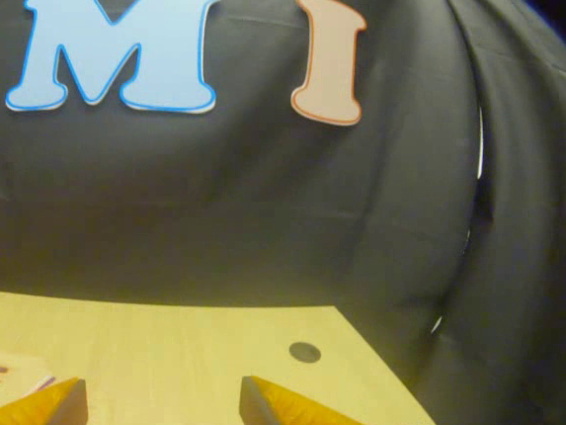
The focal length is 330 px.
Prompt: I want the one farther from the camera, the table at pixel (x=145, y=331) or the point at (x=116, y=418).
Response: The table at pixel (x=145, y=331).

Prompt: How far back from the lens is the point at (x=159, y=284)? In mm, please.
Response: About 498 mm.

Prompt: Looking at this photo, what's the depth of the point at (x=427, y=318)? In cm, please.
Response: About 63.1 cm.

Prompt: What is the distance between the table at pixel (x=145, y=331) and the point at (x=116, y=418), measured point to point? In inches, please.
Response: About 6.8 in.

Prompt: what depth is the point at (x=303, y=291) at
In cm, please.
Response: About 61.0 cm.

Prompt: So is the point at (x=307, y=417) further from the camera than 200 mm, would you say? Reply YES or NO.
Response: NO.

